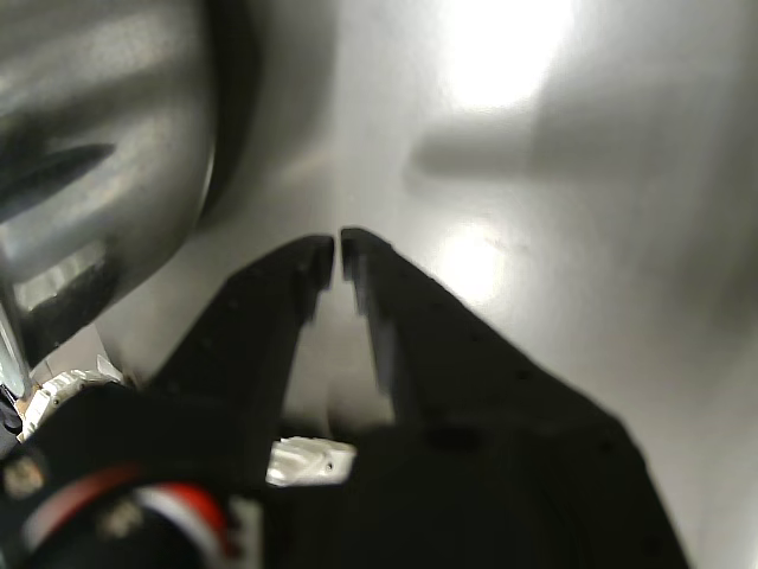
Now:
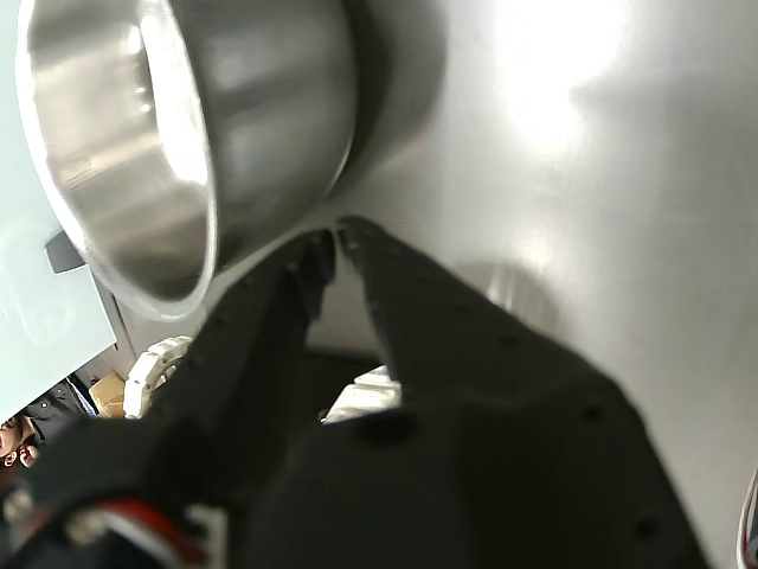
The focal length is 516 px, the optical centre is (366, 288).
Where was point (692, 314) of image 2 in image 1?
[674, 406]
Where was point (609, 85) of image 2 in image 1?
[580, 88]
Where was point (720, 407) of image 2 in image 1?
[697, 502]
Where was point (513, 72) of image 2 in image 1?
[429, 66]
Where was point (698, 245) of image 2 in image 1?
[694, 325]
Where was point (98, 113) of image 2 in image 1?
out of view
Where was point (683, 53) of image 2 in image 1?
[703, 45]
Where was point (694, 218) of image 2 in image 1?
[694, 289]
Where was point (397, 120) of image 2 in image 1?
[270, 135]
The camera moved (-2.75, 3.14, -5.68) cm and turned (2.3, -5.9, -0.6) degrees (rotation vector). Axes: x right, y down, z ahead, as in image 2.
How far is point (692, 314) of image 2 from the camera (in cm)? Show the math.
Same point in image 1: (674, 406)
Lens distortion: too large to triangulate
Estimated depth: about 17.4 cm
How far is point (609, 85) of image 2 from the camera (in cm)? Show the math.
Same point in image 1: (580, 88)
Lens distortion: too large to triangulate
Estimated depth: about 15.3 cm
